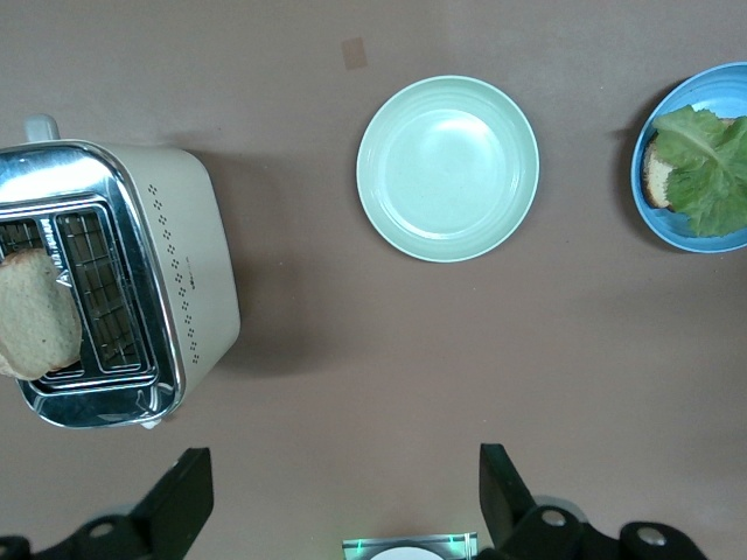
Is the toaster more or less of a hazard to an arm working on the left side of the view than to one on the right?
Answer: More
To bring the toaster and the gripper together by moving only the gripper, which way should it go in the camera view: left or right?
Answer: Left
